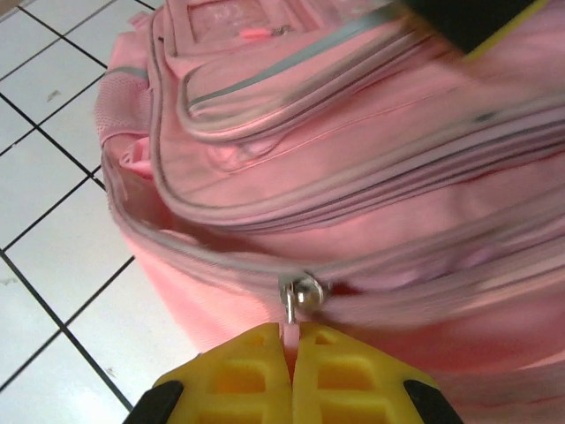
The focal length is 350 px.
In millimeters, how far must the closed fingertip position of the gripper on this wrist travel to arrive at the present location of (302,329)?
11

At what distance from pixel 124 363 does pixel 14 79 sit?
1.189ft

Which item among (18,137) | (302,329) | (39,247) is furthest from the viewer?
(18,137)

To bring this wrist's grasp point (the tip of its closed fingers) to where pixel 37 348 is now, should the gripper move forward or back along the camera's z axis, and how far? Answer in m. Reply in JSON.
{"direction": "forward", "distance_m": 0.173}

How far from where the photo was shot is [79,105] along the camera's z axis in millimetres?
374

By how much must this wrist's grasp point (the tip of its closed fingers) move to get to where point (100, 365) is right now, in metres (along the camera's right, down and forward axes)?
(-0.137, 0.077, 0.164)

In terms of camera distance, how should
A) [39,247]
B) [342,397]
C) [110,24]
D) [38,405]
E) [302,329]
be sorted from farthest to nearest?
[110,24], [39,247], [38,405], [302,329], [342,397]

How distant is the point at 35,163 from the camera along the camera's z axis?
0.345m

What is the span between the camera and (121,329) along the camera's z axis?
0.875ft

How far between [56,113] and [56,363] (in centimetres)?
25.8

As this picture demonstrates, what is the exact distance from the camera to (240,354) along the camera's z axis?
73 mm

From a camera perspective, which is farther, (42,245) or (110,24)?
(110,24)

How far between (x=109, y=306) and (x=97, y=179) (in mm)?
125

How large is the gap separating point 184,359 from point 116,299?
0.247 feet

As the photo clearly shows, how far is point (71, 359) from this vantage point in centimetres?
26.0

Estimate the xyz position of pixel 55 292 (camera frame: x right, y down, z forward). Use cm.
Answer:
(-18.7, 6.3, 28.4)

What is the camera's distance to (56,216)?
315 millimetres

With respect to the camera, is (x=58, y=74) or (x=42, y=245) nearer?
(x=42, y=245)

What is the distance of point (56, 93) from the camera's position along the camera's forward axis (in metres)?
0.385

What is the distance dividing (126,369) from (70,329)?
59mm

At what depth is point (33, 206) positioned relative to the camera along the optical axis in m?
0.323

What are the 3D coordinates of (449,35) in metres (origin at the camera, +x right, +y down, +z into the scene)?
(0.046, -0.050, 0.095)

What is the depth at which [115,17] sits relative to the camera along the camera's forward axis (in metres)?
0.434

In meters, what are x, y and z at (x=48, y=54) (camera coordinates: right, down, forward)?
(-0.280, -0.194, 0.415)

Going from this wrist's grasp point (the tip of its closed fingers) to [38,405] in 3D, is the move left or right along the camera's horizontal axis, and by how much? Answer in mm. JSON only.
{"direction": "left", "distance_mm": 177}

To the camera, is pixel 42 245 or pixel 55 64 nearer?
pixel 42 245
